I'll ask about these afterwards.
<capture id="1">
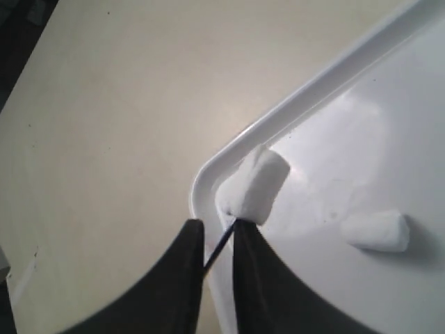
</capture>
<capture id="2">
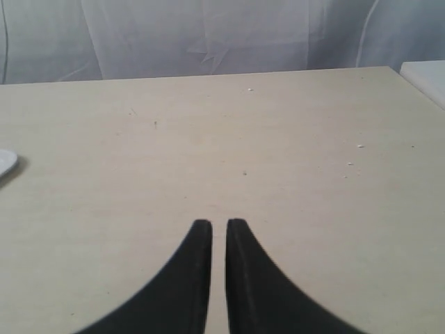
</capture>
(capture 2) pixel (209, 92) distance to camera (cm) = 63
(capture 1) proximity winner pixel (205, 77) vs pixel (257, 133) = pixel (257, 133)
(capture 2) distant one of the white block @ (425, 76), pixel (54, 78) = pixel (54, 78)
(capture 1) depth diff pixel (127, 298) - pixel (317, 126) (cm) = -14
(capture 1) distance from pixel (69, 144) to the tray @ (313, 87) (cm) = 33
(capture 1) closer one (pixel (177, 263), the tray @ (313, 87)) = pixel (177, 263)
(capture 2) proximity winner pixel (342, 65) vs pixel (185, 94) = pixel (185, 94)
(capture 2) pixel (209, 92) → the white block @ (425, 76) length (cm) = 39
